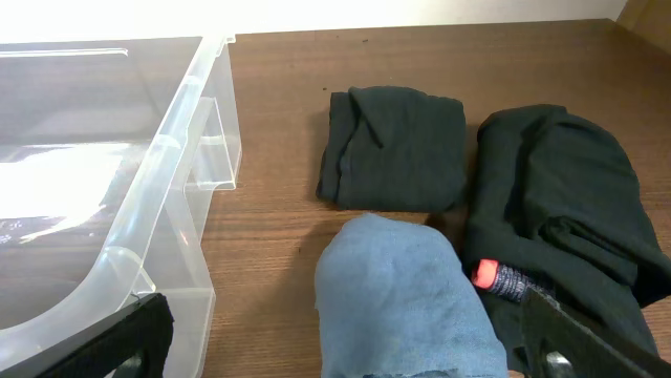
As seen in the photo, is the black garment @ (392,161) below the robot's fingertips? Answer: No.
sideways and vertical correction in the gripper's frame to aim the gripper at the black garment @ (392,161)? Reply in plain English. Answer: Go 48 mm to the right and 24 mm down.
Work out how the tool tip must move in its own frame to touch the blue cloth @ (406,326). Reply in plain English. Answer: In the end effector's own frame, reaching the blue cloth @ (406,326) takes a move of 33 mm to the right, 50 mm down and 43 mm forward.
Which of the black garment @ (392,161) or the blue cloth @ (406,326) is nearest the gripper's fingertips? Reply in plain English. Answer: The answer is the blue cloth.
